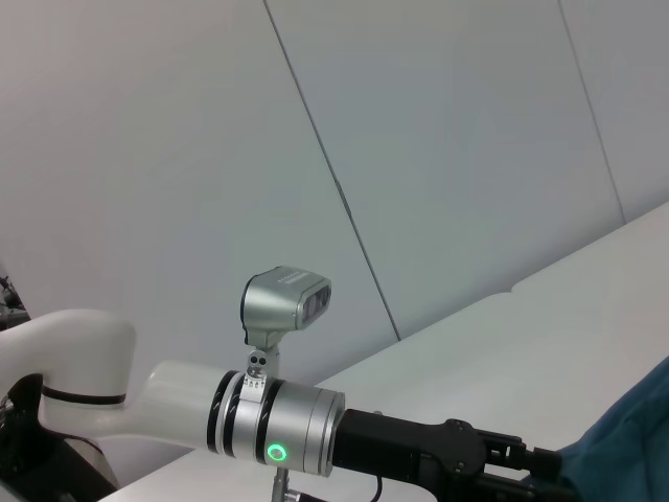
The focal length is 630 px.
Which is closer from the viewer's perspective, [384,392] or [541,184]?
[384,392]

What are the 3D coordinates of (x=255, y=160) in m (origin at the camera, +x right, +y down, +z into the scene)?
(-0.101, -0.111, 0.754)

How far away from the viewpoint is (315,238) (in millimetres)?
791

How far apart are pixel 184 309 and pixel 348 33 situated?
1.259 ft

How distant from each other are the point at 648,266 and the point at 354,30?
1.452 ft

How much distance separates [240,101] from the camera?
73.8cm

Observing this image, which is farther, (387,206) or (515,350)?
(387,206)

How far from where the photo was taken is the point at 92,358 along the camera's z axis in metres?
0.415

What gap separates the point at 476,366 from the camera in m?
0.675

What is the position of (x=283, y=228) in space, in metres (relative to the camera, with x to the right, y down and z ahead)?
(-0.070, -0.031, 0.777)

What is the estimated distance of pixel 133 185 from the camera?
719 millimetres

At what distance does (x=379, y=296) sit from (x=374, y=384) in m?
0.136

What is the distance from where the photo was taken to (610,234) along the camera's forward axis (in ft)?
2.904

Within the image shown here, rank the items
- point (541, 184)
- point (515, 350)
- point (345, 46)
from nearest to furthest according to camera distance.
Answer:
point (515, 350) < point (345, 46) < point (541, 184)

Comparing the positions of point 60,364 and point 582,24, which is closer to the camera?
point 60,364

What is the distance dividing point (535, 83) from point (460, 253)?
0.247 meters

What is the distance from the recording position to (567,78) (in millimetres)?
861

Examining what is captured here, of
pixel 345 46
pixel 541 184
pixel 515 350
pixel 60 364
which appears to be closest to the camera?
pixel 60 364

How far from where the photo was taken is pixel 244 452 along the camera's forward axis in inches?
15.79

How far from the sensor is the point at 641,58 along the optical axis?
89.1 centimetres

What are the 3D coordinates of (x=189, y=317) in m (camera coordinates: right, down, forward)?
(-0.181, 0.076, 0.762)

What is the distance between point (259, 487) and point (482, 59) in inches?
22.84

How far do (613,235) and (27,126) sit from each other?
74.2 centimetres
